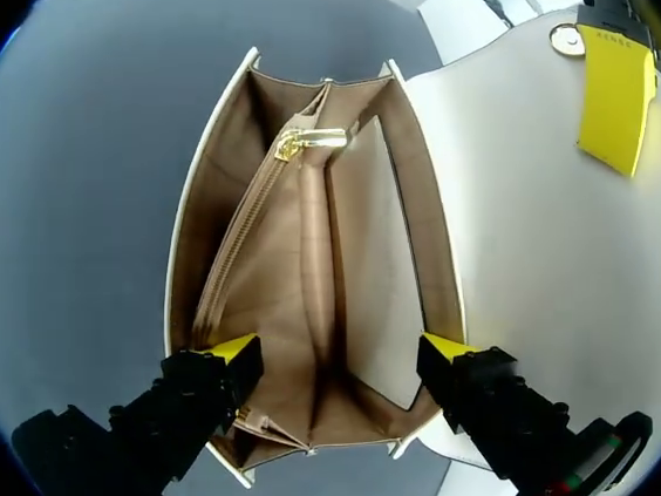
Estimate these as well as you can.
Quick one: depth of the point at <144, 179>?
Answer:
Roughly 142 millimetres from the viewpoint.
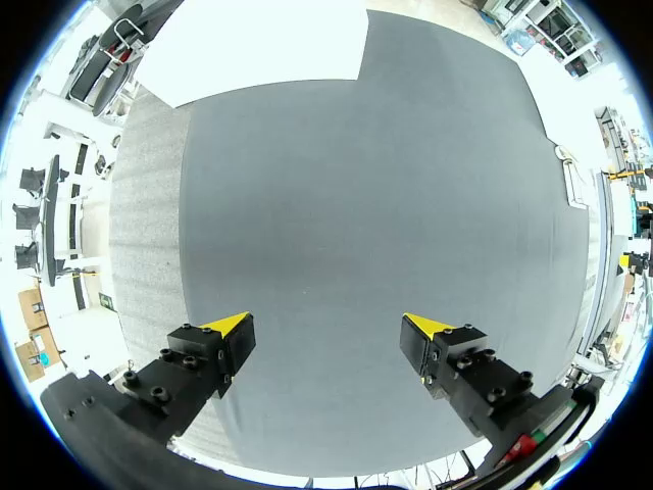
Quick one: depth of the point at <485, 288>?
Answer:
Roughly 313 millimetres from the viewpoint.
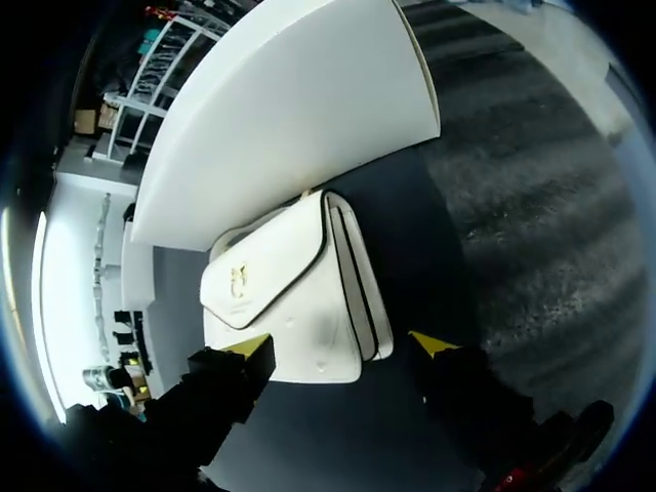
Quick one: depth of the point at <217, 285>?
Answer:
Roughly 193 millimetres from the viewpoint.
